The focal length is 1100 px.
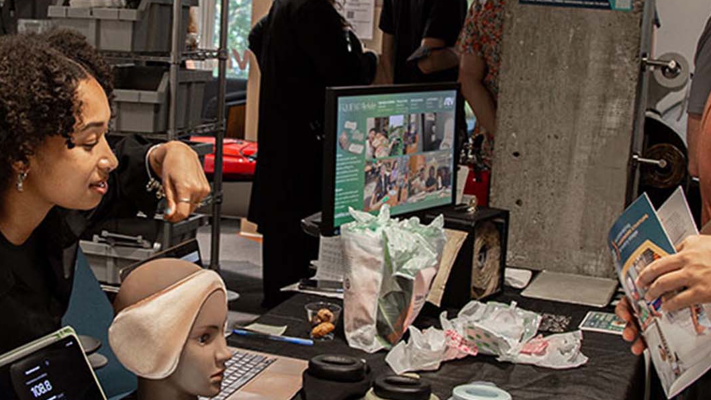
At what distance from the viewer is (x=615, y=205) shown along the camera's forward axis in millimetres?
3052

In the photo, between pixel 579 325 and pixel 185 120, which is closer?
pixel 579 325

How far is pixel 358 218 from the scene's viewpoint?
7.70 ft

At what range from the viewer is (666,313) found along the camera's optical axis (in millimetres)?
1632

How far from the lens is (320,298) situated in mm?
2599

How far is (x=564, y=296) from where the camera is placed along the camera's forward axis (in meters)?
2.81

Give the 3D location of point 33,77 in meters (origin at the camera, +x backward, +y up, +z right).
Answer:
(-1.63, 0.18, -0.48)

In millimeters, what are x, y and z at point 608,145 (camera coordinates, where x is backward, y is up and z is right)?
(-3042, 148, 692)

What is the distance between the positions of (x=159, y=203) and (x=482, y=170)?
4.77ft

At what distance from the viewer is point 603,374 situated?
2139mm

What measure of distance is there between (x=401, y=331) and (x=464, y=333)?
13cm

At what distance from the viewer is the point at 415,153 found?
9.11 feet

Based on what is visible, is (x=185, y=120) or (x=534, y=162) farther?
(x=185, y=120)

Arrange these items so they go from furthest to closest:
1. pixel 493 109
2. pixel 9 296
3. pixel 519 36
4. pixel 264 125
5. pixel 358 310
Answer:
pixel 264 125
pixel 493 109
pixel 519 36
pixel 358 310
pixel 9 296

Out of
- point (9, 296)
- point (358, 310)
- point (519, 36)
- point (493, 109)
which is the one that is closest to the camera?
point (9, 296)

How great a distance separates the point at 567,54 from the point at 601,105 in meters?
0.17

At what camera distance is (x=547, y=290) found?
2.86 meters

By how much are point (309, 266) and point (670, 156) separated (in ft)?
5.71

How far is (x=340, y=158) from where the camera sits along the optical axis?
98.1 inches

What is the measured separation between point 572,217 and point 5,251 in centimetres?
184

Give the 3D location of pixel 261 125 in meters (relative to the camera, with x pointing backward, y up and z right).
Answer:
(-4.60, 0.31, -0.39)

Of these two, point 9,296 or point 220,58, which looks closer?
point 9,296

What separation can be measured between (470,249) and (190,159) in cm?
77
